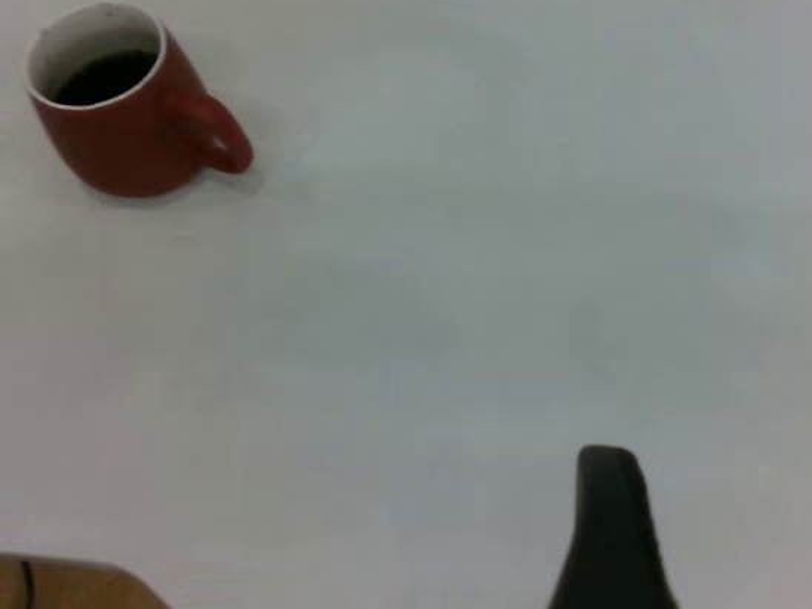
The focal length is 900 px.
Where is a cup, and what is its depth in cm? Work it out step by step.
Location: (126, 105)
Edge pixels: (64, 159), (190, 65)
Size in pixels = √((190 - 64)² + (159 - 65)²) = 157 px
Actual size ≈ 9.6 cm
Distance from the camera = focal length · actual size / size in pixels = 900 · 9.6 / 157 = 55.0 cm
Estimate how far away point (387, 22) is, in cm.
64.7
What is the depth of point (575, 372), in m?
0.51
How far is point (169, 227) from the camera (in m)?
0.56
